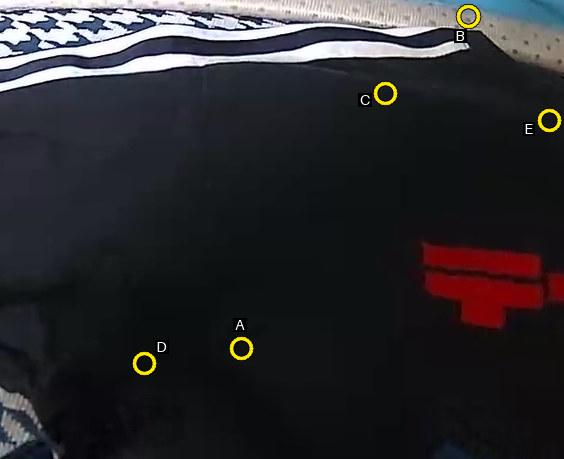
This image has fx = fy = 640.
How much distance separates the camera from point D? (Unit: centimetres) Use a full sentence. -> The z-distance from the camera to point D is 15.9 centimeters.
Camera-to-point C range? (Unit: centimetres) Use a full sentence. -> Point C has a depth from the camera of 24.7 centimeters.
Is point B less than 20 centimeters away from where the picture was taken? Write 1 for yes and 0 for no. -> 0
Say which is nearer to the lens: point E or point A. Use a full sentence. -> Point E and point A differ in depth, and the closer of them is point A.
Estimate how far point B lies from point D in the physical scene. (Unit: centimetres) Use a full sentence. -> A string stretched from point D to point B would measure 25.1 centimeters.
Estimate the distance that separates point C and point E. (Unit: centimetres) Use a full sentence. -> distance from point C to point E is roughly 7.3 centimeters
